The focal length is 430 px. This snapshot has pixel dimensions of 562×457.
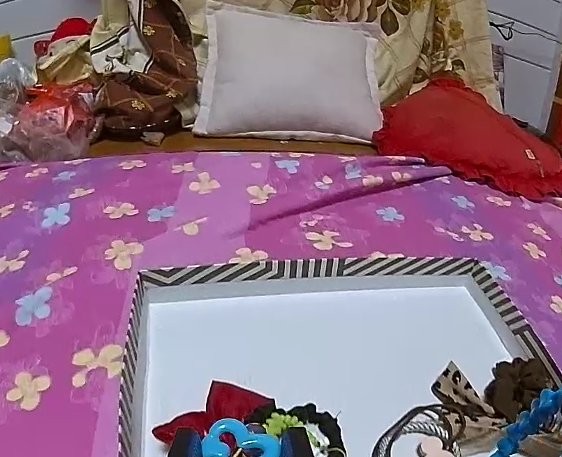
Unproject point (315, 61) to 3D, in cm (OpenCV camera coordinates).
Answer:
(8.1, -38.2, 92.5)

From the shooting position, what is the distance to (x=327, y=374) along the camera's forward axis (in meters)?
0.307

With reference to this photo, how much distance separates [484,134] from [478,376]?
1.904 ft

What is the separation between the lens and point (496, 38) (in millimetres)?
1056

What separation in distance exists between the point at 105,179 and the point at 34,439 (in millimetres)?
436

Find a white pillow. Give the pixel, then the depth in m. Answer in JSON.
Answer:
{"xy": [289, 70], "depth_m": 0.906}

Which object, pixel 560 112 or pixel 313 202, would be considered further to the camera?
pixel 560 112

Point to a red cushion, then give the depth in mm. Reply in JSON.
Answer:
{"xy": [474, 140], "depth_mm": 747}

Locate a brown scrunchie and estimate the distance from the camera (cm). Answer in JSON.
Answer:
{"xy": [519, 379], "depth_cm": 27.7}

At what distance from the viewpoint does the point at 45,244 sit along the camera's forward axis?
44.5 cm

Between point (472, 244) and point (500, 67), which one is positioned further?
point (500, 67)

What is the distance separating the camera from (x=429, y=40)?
3.133 feet

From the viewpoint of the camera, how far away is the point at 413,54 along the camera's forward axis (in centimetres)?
97.6

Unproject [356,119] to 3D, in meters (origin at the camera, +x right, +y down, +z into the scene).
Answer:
(0.162, -0.238, 0.898)

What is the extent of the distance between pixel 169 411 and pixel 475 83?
41.33 inches

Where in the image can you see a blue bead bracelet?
(526,455)

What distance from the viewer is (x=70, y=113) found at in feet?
2.611

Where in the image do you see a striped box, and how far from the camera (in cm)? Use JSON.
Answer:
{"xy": [313, 269], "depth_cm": 37.7}

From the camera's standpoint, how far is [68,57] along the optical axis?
2.848ft

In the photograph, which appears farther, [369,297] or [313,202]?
[313,202]

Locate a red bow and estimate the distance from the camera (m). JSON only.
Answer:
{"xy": [237, 403], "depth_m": 0.249}

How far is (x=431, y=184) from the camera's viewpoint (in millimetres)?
660

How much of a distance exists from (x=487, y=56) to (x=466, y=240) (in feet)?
2.229
